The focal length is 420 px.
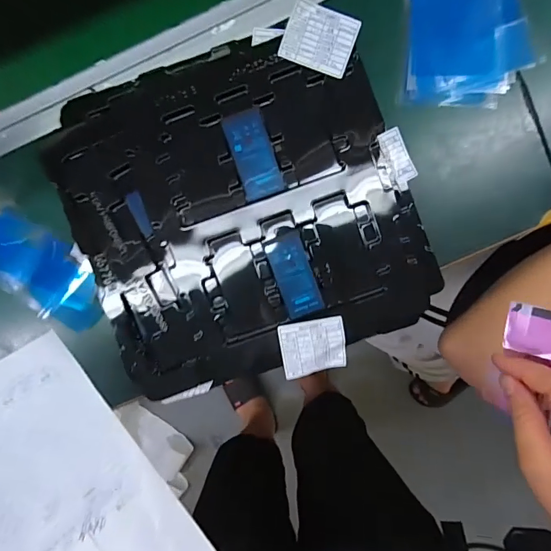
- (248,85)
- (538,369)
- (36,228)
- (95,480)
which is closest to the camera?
(538,369)

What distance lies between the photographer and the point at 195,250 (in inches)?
15.46

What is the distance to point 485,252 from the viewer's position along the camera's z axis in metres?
0.456

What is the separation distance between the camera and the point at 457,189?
0.459 metres

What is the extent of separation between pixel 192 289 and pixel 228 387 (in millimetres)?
818

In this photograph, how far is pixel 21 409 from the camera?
0.973 feet

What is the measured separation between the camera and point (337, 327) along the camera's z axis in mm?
388

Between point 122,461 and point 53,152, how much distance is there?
0.957 ft

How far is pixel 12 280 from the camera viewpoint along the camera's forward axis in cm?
43.6

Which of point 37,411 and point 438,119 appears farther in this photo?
point 438,119

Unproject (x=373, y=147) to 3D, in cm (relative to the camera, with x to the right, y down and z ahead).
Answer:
(8.8, -11.4, 37.3)

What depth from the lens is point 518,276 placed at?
43.8 cm

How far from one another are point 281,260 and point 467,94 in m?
0.256

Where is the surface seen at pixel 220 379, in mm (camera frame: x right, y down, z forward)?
(-56, 106, 425)

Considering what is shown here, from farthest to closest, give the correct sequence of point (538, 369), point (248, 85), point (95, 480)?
point (248, 85) > point (95, 480) > point (538, 369)

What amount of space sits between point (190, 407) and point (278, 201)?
3.185 ft

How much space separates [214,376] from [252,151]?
0.222 meters

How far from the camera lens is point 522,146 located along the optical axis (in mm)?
428

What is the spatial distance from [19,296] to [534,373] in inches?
18.36

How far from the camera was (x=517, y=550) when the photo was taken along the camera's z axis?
30.5cm

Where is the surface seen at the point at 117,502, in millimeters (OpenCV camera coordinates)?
(-115, 165, 304)

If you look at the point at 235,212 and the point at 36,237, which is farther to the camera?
the point at 36,237
